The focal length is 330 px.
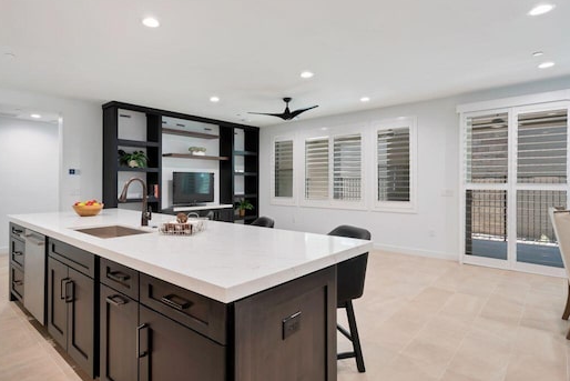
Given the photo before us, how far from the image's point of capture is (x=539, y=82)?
4.67 m

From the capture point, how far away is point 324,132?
6.82 metres

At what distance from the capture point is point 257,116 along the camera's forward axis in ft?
21.5

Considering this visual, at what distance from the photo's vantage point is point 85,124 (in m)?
5.22

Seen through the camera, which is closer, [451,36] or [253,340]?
[253,340]

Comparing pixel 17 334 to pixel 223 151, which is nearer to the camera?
pixel 17 334

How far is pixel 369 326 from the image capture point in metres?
2.85

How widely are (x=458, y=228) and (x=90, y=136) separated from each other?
613 centimetres

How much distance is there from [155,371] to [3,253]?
6020mm

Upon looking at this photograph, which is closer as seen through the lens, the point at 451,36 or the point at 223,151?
the point at 451,36

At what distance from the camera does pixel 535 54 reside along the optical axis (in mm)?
3684

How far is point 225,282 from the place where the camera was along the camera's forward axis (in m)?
1.09

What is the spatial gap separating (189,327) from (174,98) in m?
4.64

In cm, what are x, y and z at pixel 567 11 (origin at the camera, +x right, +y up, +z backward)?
(221, 141, -278)

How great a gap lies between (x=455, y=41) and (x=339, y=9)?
1367 millimetres

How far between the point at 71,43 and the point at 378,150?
4.92 metres

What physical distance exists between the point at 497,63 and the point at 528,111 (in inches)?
48.3

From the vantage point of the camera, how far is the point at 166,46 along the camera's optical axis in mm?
3158

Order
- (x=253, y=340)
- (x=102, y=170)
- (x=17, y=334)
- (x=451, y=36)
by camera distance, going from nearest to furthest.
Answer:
(x=253, y=340) → (x=17, y=334) → (x=451, y=36) → (x=102, y=170)

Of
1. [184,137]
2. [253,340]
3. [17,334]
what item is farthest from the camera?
[184,137]

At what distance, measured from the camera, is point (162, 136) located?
20.2ft

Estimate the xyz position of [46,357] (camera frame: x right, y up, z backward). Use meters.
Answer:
(-1.69, -1.18, -2.17)

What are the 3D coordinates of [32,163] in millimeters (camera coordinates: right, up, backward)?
(-4736, 497, -5775)
